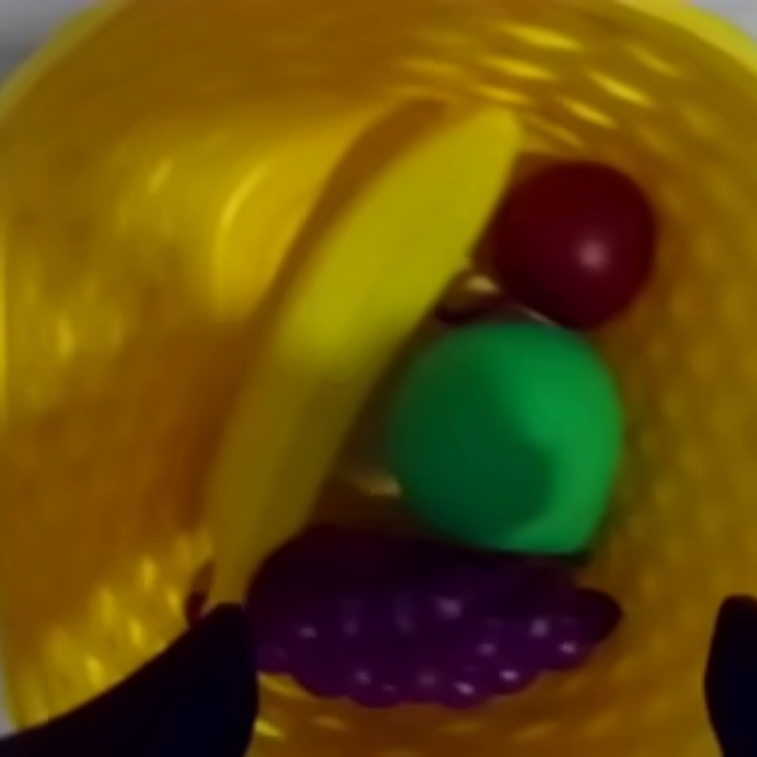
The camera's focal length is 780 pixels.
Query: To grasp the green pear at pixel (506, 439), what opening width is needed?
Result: 6.9 centimeters
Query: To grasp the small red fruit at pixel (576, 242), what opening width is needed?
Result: 4.7 centimeters
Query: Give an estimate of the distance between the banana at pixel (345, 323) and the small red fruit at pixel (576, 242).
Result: 6.9 centimeters
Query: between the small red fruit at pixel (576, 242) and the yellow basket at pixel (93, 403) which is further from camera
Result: the small red fruit
